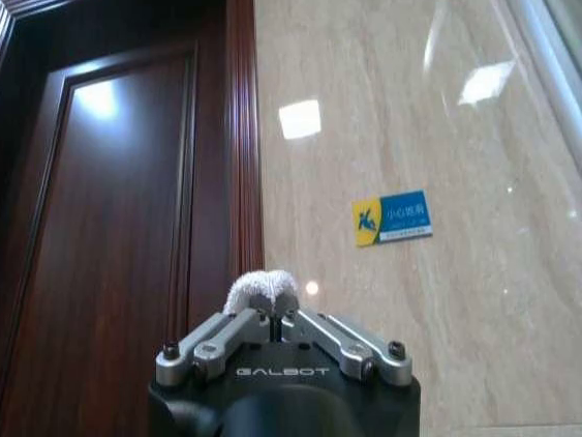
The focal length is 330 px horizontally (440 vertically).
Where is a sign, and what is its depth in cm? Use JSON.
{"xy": [390, 219], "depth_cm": 56.0}
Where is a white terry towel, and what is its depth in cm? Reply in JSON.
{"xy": [254, 286], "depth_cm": 19.7}
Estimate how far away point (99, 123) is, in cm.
93.1
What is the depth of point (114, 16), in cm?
99.2
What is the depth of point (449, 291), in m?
0.50
